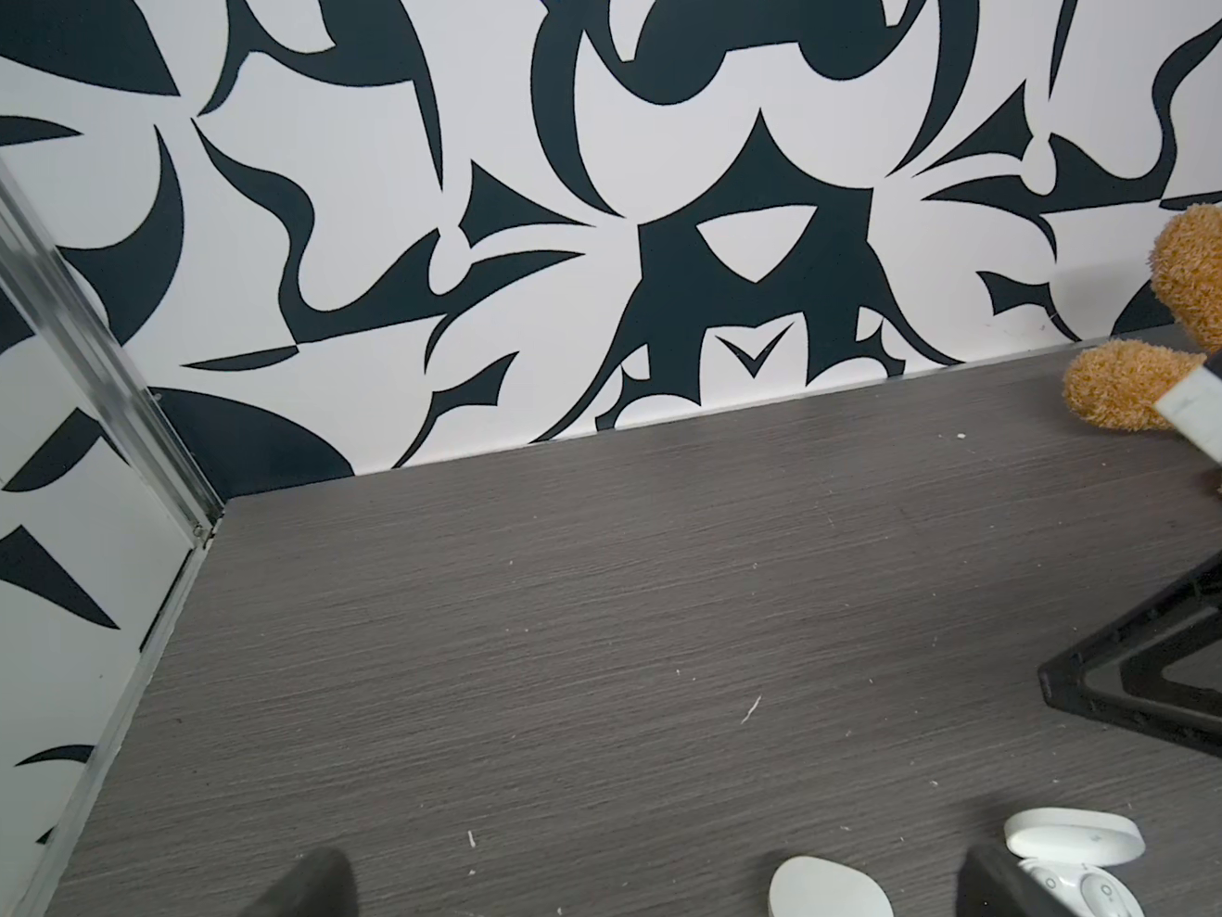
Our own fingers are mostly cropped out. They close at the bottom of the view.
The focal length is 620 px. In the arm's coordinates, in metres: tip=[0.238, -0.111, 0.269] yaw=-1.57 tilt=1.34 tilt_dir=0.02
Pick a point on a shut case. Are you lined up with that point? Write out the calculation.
Shut case: pixel (828, 915)
Spot straight below the gripper: below the picture
Offset right in the picture ≈ 0.072 m
Offset up in the picture ≈ 0.079 m
Picture right, in the arm's axes = (cos(yaw), sin(yaw)) = (cos(-1.57), sin(-1.57)) = (0.001, -1.000)
Picture up, in the arm's axes = (-sin(yaw), cos(yaw)) = (1.000, 0.001)
Move = offset right × picture right + offset up × picture up = 0.072 × (0.001, -1.000) + 0.079 × (1.000, 0.001) = (0.079, -0.072) m
Goal = tip + move = (0.238, -0.111) + (0.079, -0.072) = (0.317, -0.183) m
Distance to move = √(0.079² + (-0.072)²) = 0.107 m
Lined up (within 0.02 m)? 0.107 ≥ 0.02, so no
